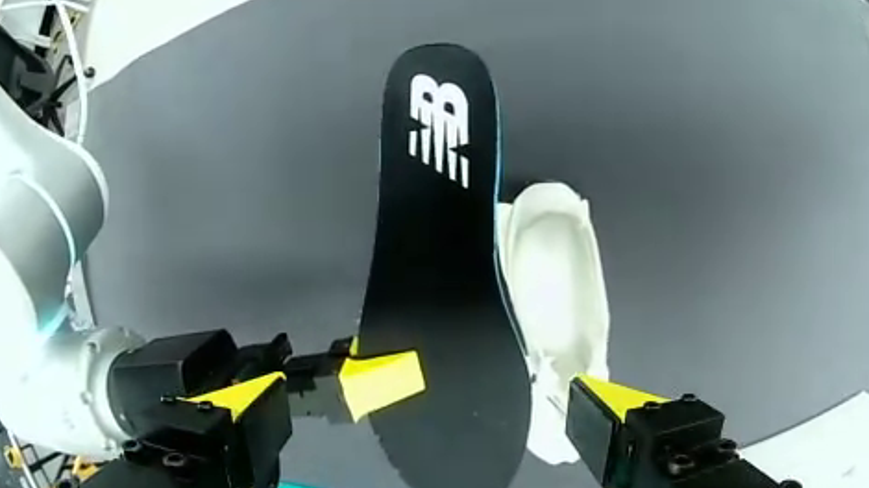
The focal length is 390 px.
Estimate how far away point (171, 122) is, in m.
0.461
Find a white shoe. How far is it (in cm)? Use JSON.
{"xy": [548, 243], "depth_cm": 29.3}
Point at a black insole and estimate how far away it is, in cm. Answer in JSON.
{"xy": [453, 440], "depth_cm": 18.8}
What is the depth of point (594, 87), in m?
0.364
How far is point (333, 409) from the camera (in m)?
0.167
